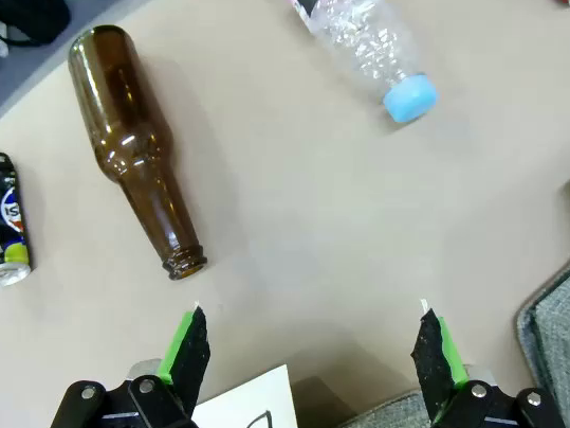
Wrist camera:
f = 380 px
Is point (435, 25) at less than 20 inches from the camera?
Yes.
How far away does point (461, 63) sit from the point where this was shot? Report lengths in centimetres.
Roughly 24.2 centimetres.
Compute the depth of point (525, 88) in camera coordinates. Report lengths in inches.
9.1 inches or so.
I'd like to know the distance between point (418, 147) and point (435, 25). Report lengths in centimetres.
That's roughly 10.0 centimetres.
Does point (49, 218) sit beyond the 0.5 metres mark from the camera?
No.
